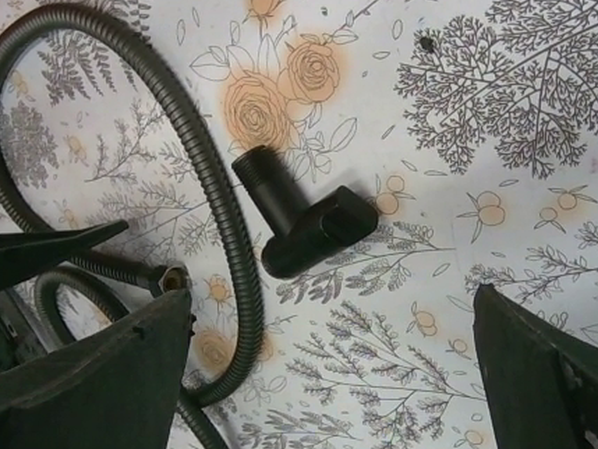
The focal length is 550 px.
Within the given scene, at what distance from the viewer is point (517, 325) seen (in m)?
0.109

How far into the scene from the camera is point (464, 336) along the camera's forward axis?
0.823 feet

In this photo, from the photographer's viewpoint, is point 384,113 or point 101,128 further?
point 101,128

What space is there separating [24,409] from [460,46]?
0.609 ft

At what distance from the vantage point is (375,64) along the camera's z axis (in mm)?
225

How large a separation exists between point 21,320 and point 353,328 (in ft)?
1.123

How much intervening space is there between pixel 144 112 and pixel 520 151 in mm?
206

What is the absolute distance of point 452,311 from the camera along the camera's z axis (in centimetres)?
24.9

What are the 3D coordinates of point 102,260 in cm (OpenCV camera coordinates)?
(-13.4, 2.4, 38.3)

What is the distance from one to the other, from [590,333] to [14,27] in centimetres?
35.1

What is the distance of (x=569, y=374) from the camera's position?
8.5 centimetres

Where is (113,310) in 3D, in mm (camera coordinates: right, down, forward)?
(-129, 60, 393)

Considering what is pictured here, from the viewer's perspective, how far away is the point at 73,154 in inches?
14.47

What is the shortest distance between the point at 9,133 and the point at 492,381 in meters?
0.385

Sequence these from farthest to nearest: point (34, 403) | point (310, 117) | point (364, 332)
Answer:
point (364, 332) > point (310, 117) > point (34, 403)

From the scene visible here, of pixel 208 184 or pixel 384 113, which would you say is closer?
pixel 384 113

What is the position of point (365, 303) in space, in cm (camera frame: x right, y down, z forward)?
(3.4, 4.0, 27.6)

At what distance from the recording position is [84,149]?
35.9 centimetres

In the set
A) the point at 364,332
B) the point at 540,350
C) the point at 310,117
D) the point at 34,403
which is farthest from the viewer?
the point at 364,332

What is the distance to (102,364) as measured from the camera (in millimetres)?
95

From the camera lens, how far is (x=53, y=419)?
0.261 feet

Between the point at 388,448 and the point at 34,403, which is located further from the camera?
the point at 388,448

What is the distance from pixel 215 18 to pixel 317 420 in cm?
23.4
